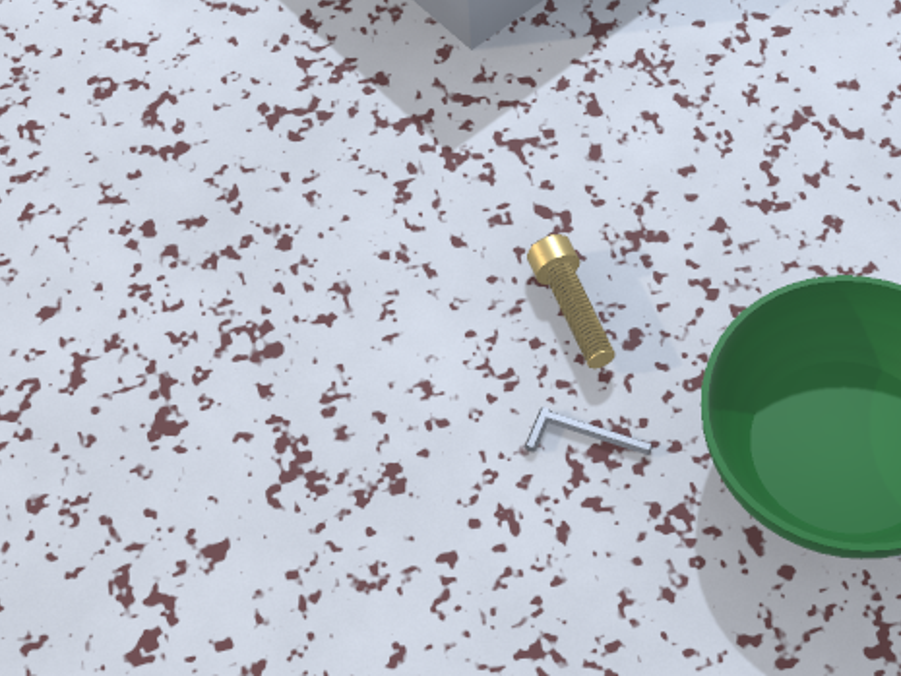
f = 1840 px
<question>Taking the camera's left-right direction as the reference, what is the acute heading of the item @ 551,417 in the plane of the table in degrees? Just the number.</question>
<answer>22</answer>
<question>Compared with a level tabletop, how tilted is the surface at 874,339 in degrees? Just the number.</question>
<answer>47</answer>
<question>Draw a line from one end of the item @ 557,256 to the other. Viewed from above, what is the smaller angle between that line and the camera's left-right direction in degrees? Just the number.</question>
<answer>70</answer>
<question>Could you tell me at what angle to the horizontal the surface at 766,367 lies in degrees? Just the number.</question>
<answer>44</answer>
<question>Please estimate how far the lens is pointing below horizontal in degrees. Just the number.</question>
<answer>59</answer>
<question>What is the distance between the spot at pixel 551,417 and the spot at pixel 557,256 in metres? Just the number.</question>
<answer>0.05</answer>
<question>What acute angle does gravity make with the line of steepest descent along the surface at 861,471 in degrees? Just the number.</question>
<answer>90</answer>
